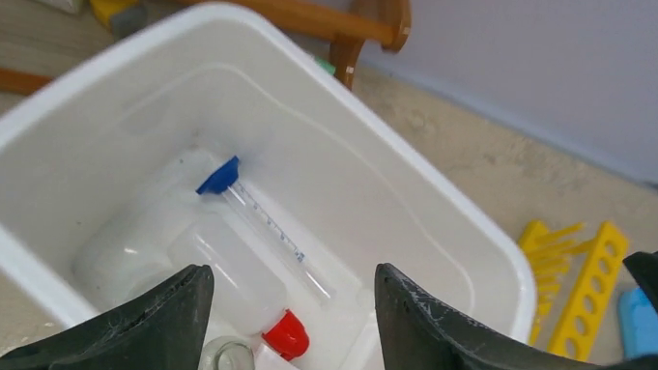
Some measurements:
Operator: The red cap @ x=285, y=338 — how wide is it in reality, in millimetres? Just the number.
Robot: 35
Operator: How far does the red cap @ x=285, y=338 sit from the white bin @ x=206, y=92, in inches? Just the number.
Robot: 8.9
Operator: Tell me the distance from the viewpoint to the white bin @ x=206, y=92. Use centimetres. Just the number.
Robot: 35.8
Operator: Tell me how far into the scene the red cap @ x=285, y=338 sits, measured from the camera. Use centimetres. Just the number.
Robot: 36.6
